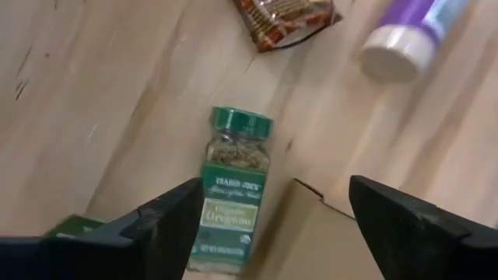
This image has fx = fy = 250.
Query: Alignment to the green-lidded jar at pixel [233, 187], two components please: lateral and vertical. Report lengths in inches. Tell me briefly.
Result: Correction is 0.8 inches left and 1.0 inches down.
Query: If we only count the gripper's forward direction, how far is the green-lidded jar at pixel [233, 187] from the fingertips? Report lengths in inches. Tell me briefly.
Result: About 1.8 inches.
